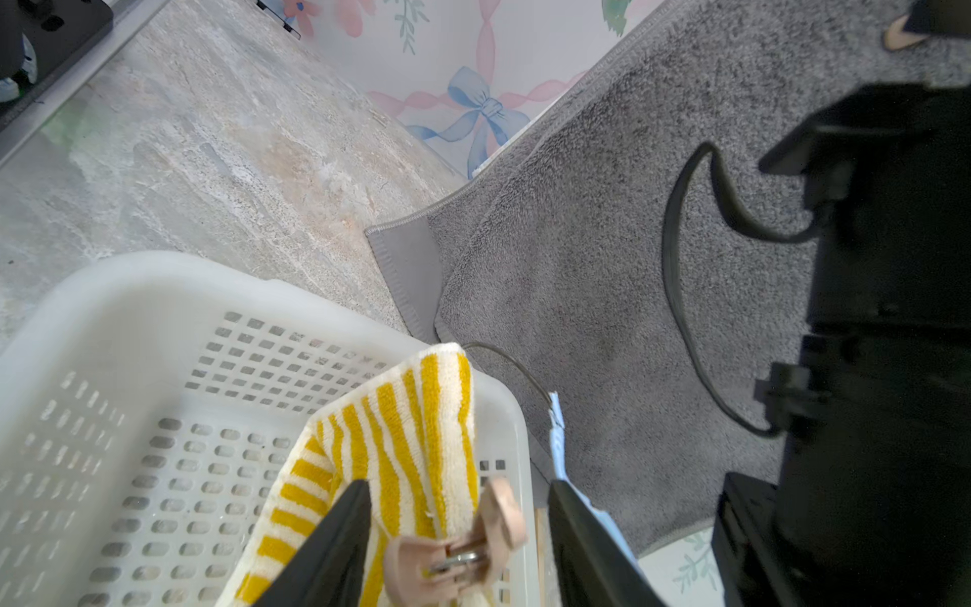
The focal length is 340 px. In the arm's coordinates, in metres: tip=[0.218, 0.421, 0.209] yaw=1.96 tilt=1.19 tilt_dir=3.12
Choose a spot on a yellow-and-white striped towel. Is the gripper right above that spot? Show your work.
Yellow-and-white striped towel: pixel (415, 420)
Spot straight below the gripper: (281, 510)
Gap right in the image ≈ 0.013 m
Gap up in the image ≈ 0.029 m
Image right, in the arm's axes = (cos(yaw), sin(yaw)) = (cos(1.96), sin(1.96)) = (-0.379, 0.925)
Image up, in the arm's axes = (-sin(yaw), cos(yaw)) = (-0.925, -0.379)
Move = gap right × image right + gap up × image up = 0.013 × (-0.379, 0.925) + 0.029 × (-0.925, -0.379) = (-0.032, 0.001) m
New position = tip + move = (0.218, 0.421) + (-0.032, 0.001) = (0.186, 0.422) m
Distance to move = √((-0.032)² + 0.001²) = 0.032 m
Lined up (within 0.02 m)? 0.032 ≥ 0.02, so no
